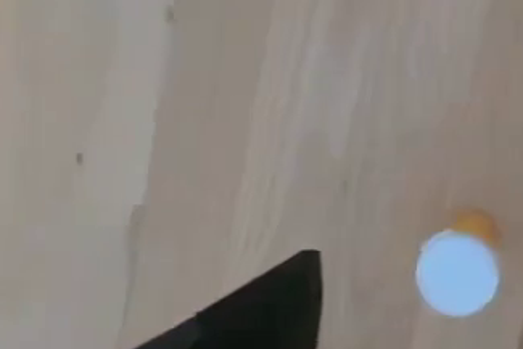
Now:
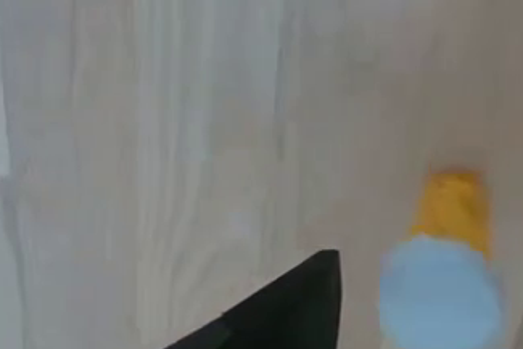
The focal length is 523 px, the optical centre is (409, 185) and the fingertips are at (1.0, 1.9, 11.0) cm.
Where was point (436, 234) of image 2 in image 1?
[457, 229]
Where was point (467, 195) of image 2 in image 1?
[481, 220]
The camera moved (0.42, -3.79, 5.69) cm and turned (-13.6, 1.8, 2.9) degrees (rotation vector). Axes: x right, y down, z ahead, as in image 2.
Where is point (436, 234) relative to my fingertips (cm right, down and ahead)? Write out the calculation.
In image 1: (457, 229)
Lens distortion: small
With the camera's turn undone = (457, 229) rotated by (13.6, -1.8, -2.9) degrees = (440, 102)
Disparity in y = 102 - 234 = -132 px
Pixels from centre = 102 - 185 = -83 px
Depth = (focal length · move down - pixels from centre · move ahead) / disparity = (523 · (-3.79) - (-83) · 5.69) / (-132) = (-1982.17 - (-472.27)) / (-132) = -1509.9 / (-132) = 11.4 cm
Right of the camera = (x - centre x) · depth / focal length = (436 - 409) · 11.4 / 523 = 0.6 cm
Down from the camera = (y - centre y) · depth / focal length = (234 - 185) · 11.4 / 523 = 1.1 cm
From the fingertips = (right, down, depth) - fingertips = (0.6, 1.1, 11.4) - (1.0, 1.9, 11.0) = (-0.4, -0.8, 0.4) cm
Would closing now pinch that exact spot? maybe
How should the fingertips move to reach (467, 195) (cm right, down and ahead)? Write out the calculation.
In image 1: (481, 220)
Lens distortion: small
With the camera's turn undone = (481, 220) rotated by (13.6, -1.8, -2.9) degrees = (464, 92)
Disparity in y = 92 - 195 = -103 px
Pixels from centre = 92 - 185 = -93 px
Depth = (focal length · move down - pixels from centre · move ahead) / disparity = (523 · (-3.79) - (-93) · 5.69) / (-103) = (-1982.17 - (-529.17)) / (-103) = -1453 / (-103) = 14.1 cm
Right of the camera = (x - centre x) · depth / focal length = (467 - 409) · 14.1 / 523 = 1.6 cm
Down from the camera = (y - centre y) · depth / focal length = (195 - 185) · 14.1 / 523 = 0.3 cm
From the fingertips = (right, down, depth) - fingertips = (1.6, 0.3, 14.1) - (1.0, 1.9, 11.0) = (0.6, -1.6, 3.1) cm
Would closing now pinch that exact spot? no
